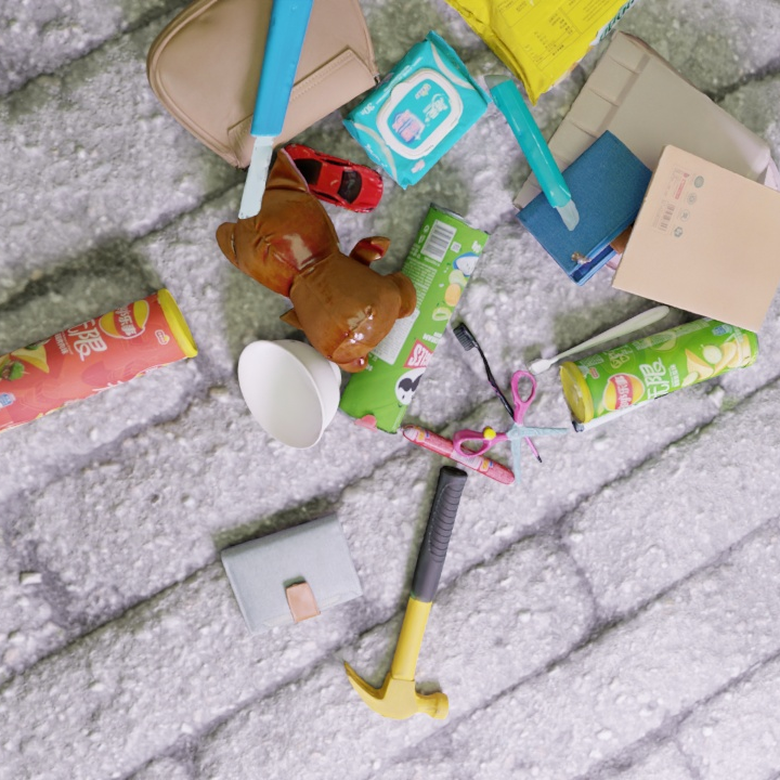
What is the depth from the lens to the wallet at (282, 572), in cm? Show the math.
Edges: (234, 594), (350, 555)
Actual size parallel to the image plane: about 13.3 cm
Size in pixels = sqrt((350 - 234)^2 + (594 - 555)^2) = 122 px
Focal length: about 990 px
Depth = focal length * actual size / size in pixels = 990 * 13.3 / 122 = 107.9 cm
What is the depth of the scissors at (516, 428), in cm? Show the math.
Edges: (533, 373), (453, 456)
Actual size parallel to the image plane: about 12.7 cm
Size in pixels = sqrt((533 - 453)^2 + (456 - 373)^2) = 115 px
Depth = focal length * actual size / size in pixels = 990 * 12.7 / 115 = 109.3 cm
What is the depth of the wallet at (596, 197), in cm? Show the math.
Edges: (545, 251), (642, 162)
Actual size parallel to the image plane: about 13.5 cm
Size in pixels = sqrt((642 - 545)^2 + (251 - 162)^2) = 132 px
Depth = focal length * actual size / size in pixels = 990 * 13.5 / 132 = 101.2 cm
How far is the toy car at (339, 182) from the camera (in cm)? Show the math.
Edges: (283, 150), (382, 183)
Actual size parallel to the image plane: about 10.5 cm
Size in pixels = sqrt((382 - 283)^2 + (183 - 150)^2) = 104 px
Depth = focal length * actual size / size in pixels = 990 * 10.5 / 104 = 100.0 cm
